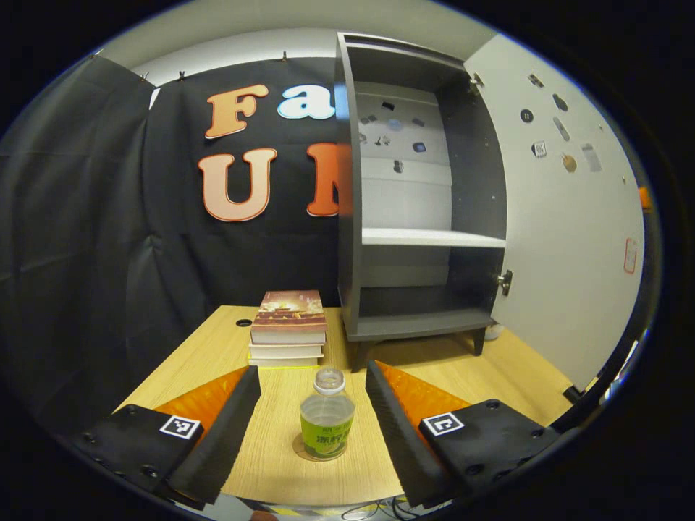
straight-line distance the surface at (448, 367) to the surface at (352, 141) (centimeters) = 58.2
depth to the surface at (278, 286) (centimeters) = 83.8
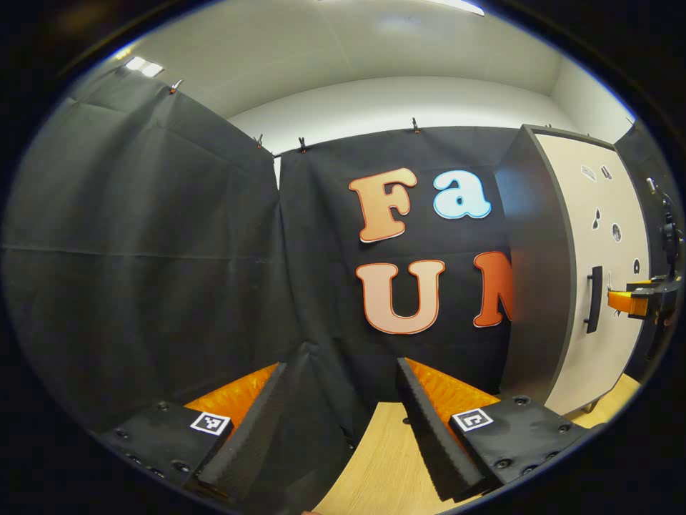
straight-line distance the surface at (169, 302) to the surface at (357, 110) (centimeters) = 124.9
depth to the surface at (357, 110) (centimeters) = 96.1
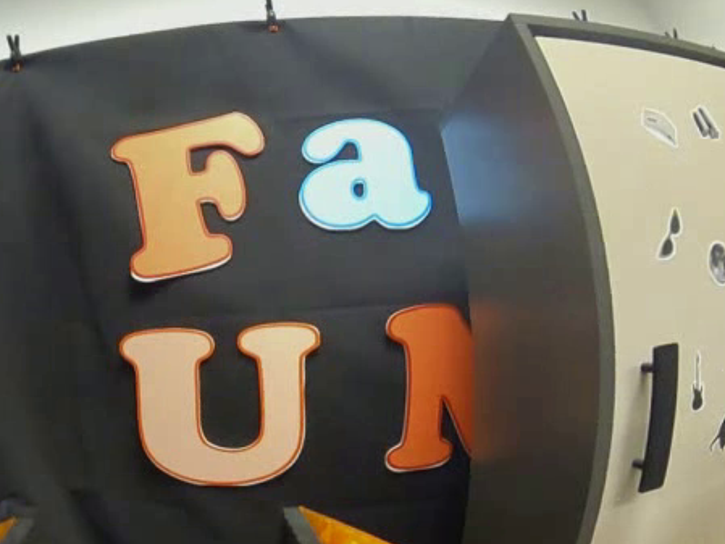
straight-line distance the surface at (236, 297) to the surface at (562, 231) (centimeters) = 48.8
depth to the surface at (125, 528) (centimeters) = 66.2
